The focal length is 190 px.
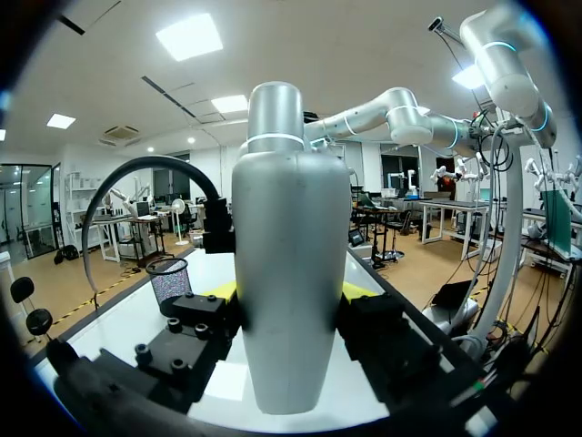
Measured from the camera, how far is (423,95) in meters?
2.343

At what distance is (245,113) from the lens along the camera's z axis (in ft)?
11.406

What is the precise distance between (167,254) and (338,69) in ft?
13.222

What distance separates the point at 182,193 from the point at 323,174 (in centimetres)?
587.9

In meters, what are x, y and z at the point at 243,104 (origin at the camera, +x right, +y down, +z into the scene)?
(-0.861, -1.966, 3.015)

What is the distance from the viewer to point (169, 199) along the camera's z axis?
4.933 m

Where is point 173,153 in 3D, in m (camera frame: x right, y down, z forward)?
(-3.779, -1.907, 5.139)

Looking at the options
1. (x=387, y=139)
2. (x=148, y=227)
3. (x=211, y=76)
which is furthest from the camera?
(x=387, y=139)

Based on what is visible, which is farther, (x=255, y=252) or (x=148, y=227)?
(x=148, y=227)

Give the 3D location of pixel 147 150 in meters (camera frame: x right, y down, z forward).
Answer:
(-4.181, -1.814, 4.258)

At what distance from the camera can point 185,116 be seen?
3067 millimetres

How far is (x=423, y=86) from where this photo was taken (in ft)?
6.806

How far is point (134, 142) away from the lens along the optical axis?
3439 mm

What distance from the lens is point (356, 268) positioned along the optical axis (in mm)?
505

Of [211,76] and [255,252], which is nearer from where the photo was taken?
[255,252]

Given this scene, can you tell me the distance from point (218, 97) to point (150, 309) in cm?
332.0

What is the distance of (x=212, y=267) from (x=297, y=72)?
106.80 inches

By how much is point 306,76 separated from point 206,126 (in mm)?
2497

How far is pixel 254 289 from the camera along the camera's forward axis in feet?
0.253

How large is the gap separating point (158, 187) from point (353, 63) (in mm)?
5973

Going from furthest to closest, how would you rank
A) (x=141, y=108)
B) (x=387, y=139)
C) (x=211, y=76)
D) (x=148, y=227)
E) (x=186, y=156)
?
(x=186, y=156) > (x=387, y=139) > (x=148, y=227) > (x=141, y=108) > (x=211, y=76)

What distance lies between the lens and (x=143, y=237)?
2.477 meters

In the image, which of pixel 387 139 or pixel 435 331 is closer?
pixel 435 331
